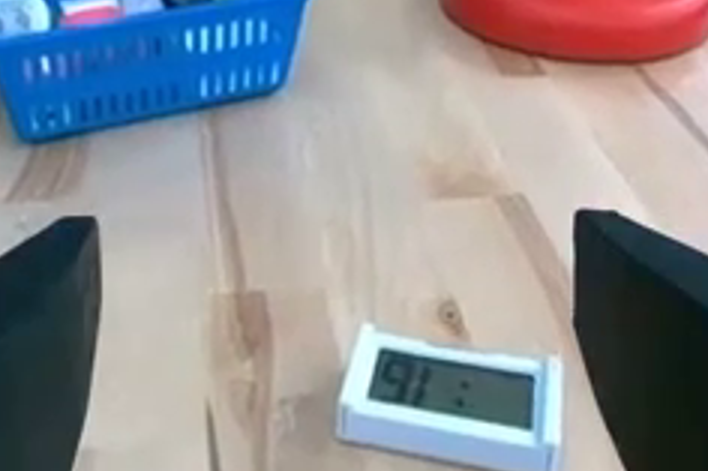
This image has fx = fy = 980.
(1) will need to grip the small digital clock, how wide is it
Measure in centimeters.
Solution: about 3.4 cm
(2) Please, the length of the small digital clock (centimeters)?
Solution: about 6.2 cm
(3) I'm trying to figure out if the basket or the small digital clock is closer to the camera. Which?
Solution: the small digital clock
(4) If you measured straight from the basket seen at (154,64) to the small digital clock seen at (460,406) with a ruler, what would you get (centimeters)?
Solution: about 20.7 cm
